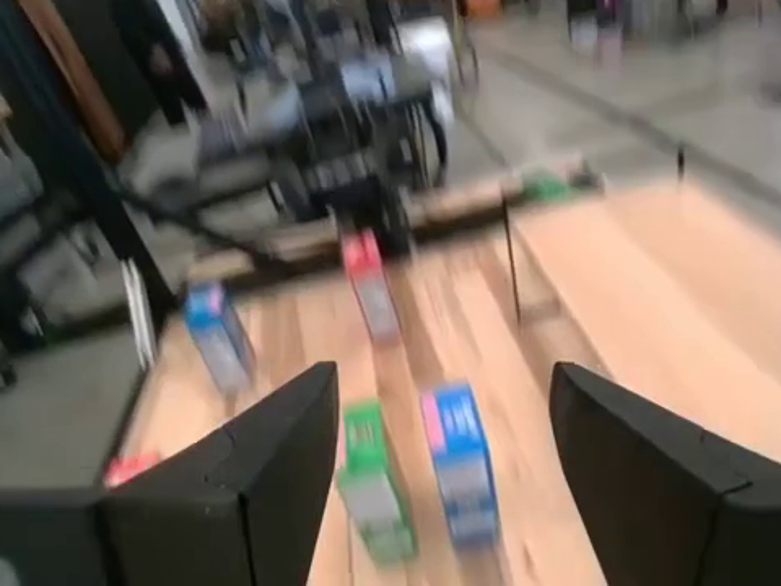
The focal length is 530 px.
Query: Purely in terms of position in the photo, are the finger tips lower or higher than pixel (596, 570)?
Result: higher
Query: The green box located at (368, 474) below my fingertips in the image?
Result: yes
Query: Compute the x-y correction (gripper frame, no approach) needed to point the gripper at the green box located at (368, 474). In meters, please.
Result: left 0.033 and down 0.201
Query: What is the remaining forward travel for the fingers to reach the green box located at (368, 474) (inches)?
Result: 8.6
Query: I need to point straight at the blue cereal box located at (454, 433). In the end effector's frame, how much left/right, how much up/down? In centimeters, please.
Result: right 3.1 and down 17.8
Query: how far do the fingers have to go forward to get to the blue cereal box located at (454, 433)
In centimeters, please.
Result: 23.6
